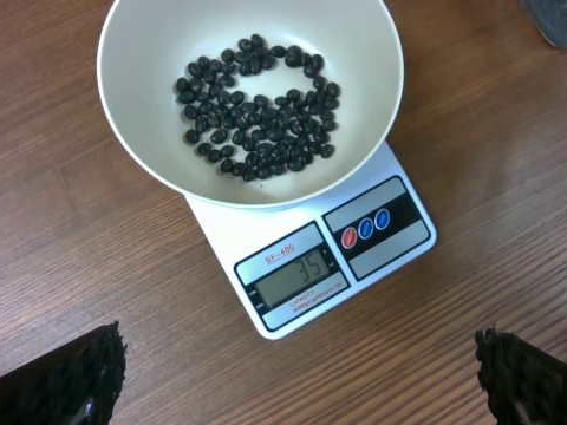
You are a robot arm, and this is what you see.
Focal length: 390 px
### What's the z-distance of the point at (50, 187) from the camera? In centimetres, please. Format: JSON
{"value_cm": 30.6}

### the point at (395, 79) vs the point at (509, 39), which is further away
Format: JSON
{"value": "point at (509, 39)"}

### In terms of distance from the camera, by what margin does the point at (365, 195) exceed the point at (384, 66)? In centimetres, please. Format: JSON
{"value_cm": 5.4}

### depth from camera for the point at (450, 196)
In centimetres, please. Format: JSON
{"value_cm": 30.8}

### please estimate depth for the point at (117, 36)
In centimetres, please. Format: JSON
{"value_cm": 22.3}

